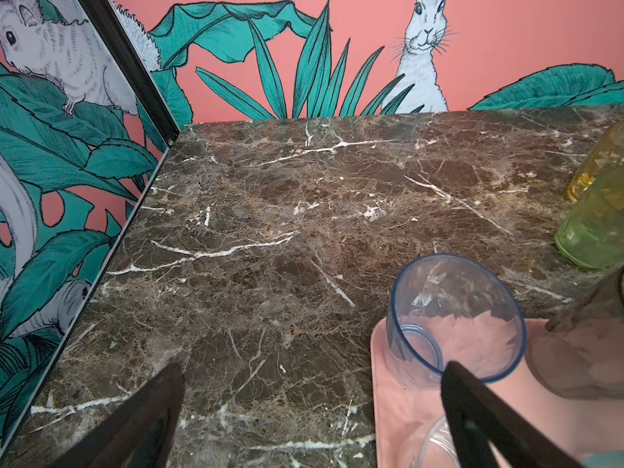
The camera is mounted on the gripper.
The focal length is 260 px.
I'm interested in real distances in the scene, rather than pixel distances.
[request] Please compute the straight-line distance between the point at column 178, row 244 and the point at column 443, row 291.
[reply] 14.6 in.
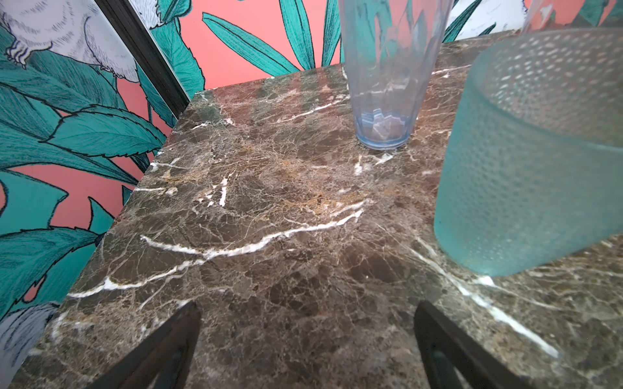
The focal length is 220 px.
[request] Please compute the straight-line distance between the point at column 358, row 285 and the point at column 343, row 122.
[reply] 7.4 in.
